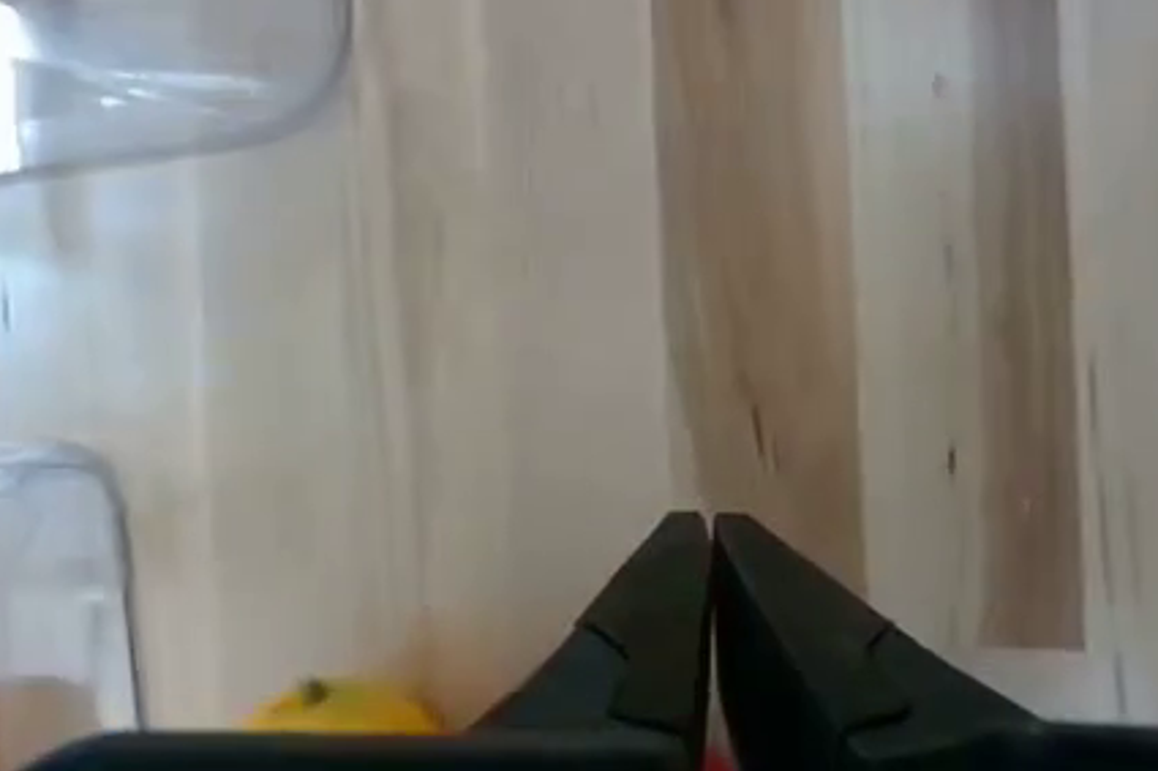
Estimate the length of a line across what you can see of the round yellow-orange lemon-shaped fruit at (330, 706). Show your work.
True size ≈ 3.6 cm
Edge pixels: (262, 706), (426, 706)
Size in the image = 426 - 262 = 164 px
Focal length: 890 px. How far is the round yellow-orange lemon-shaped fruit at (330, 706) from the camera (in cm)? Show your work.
Distance = focal length · true size / size in the image = 890 · 3.6 / 164 = 19.5 cm
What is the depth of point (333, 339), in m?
0.23
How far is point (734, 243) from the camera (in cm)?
20.2
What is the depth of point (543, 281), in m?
0.22
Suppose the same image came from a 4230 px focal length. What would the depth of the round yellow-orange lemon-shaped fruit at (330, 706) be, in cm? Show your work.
Distance = focal length · true size / size in the image = 4230 · 3.6 / 164 = 92.9 cm
